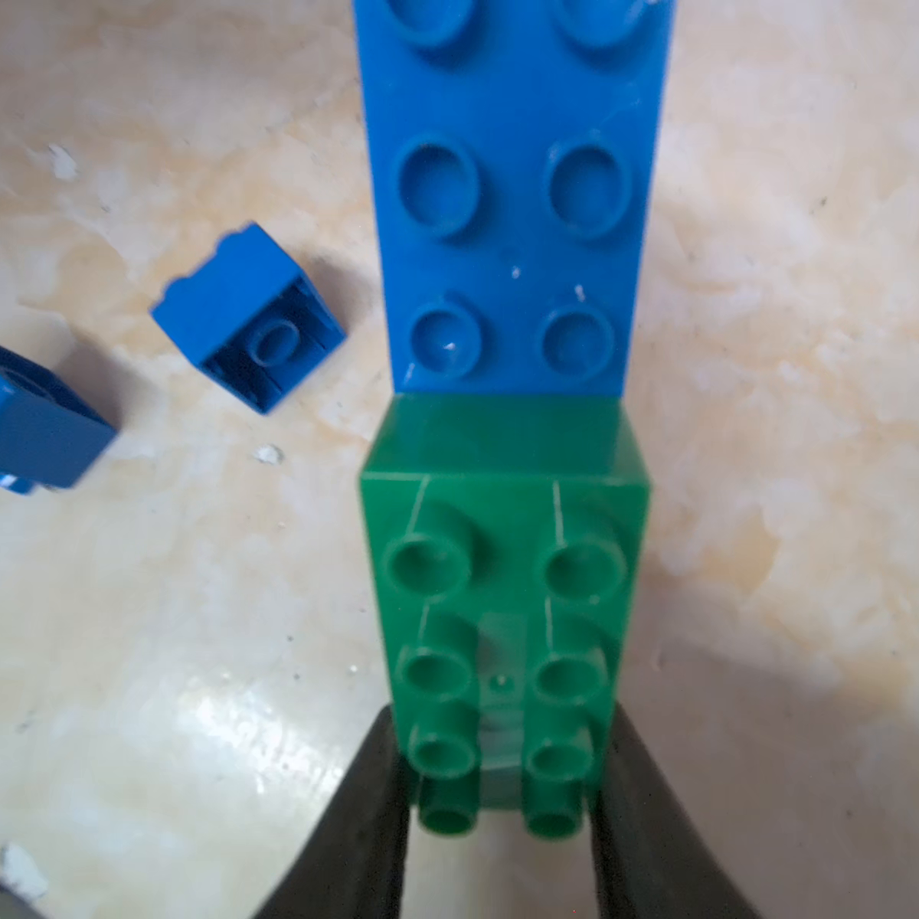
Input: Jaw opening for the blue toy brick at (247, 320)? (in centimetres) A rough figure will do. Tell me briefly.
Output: About 3 centimetres, judging by the image.
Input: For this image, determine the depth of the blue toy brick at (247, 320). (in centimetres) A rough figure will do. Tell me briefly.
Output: 12 centimetres, roughly.
